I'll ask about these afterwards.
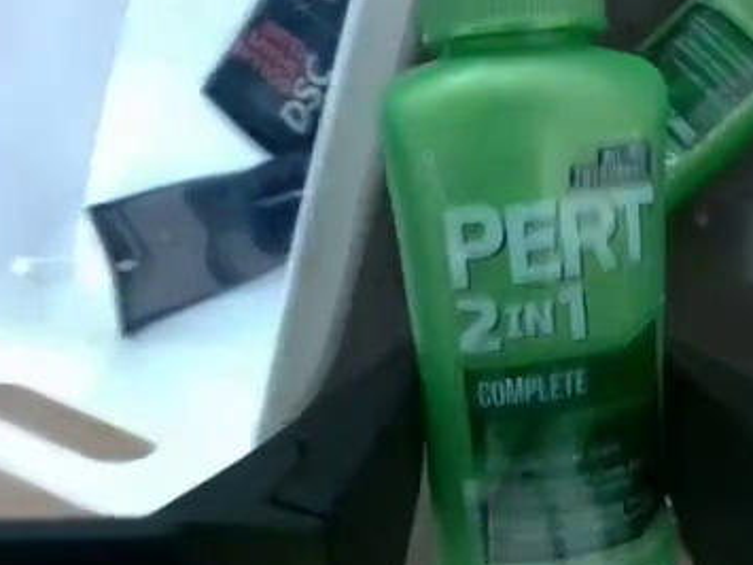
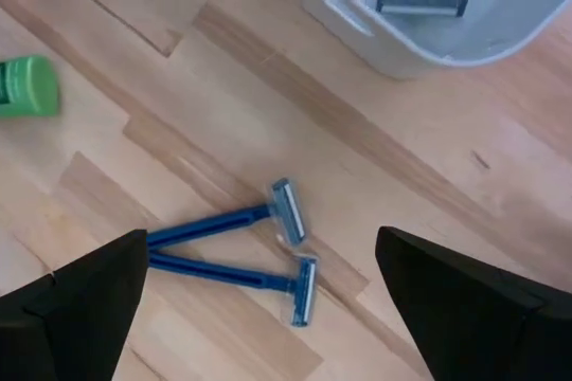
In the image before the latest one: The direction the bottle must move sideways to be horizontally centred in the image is left.
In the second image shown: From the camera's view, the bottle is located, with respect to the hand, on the left.
